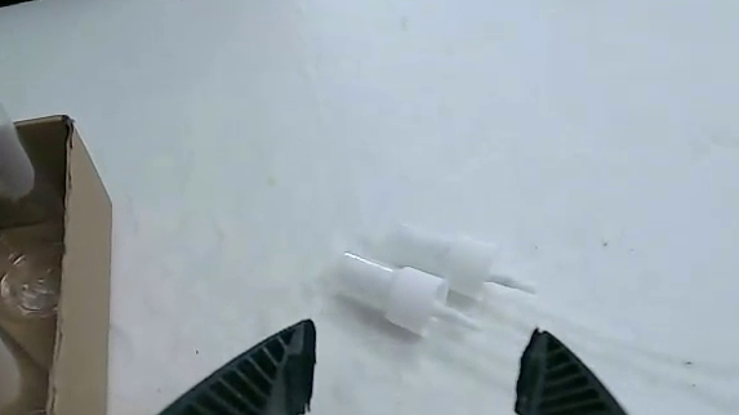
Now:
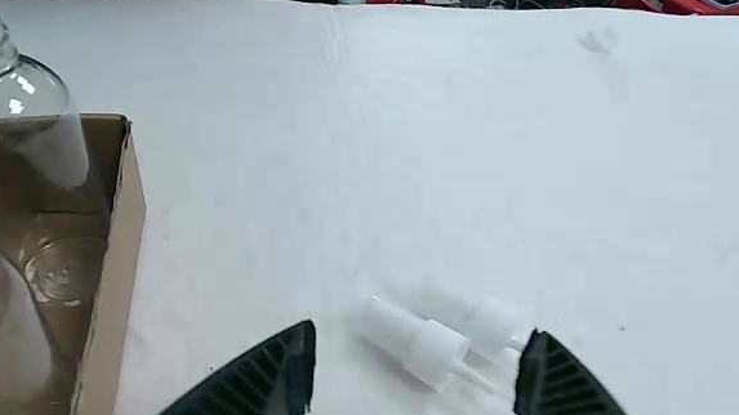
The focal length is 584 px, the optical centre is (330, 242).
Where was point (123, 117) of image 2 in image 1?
[65, 117]
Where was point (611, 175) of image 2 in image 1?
[581, 89]
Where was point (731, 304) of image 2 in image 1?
[717, 200]
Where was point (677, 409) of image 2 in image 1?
[670, 315]
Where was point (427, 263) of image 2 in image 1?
[400, 211]
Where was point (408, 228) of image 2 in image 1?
[377, 179]
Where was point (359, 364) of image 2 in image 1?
[342, 323]
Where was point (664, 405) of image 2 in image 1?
[656, 313]
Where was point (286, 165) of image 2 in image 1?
[247, 136]
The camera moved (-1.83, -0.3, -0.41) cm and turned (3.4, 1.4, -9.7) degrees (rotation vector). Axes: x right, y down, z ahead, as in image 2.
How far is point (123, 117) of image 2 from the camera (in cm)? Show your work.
Same point in image 1: (65, 117)
Lens distortion: small
With the camera's turn undone = (65, 117) rotated by (-3.4, -1.4, 9.7) degrees = (73, 108)
Disparity in x = 73 − 123 = -50 px
Pixels from centre = 73 − 330 = -257 px
Depth = (focal length × move right − pixels from centre × move ahead) ÷ disparity = (584 × (-1.83) − (-257) × (-0.41)) ÷ (-50) = (-1068.72 − 105.37) ÷ (-50) = -1174.09 ÷ (-50) = 23.5 cm
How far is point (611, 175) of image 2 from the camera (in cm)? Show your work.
Same point in image 1: (581, 89)
Lens distortion: small
With the camera's turn undone = (581, 89) rotated by (-3.4, -1.4, 9.7) degrees = (580, 169)
Disparity in x = 580 − 611 = -31 px
Pixels from centre = 580 − 330 = 250 px
Depth = (focal length × move right − pixels from centre × move ahead) ÷ disparity = (584 × (-1.83) − 250 × (-0.41)) ÷ (-31) = (-1068.72 − (-102.5)) ÷ (-31) = -966.22 ÷ (-31) = 31.2 cm
